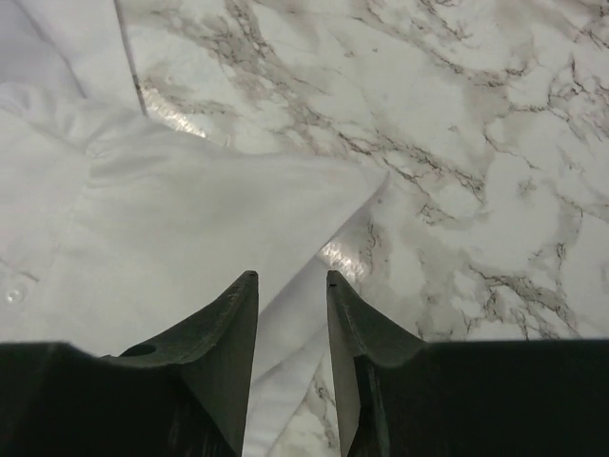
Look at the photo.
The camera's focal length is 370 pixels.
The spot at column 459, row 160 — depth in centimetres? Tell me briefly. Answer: It's 30.5 cm away.
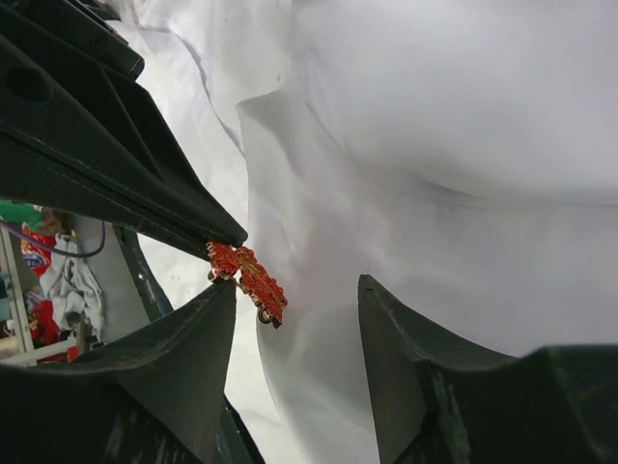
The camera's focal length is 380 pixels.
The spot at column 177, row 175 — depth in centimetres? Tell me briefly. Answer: It's 14.8 cm away.
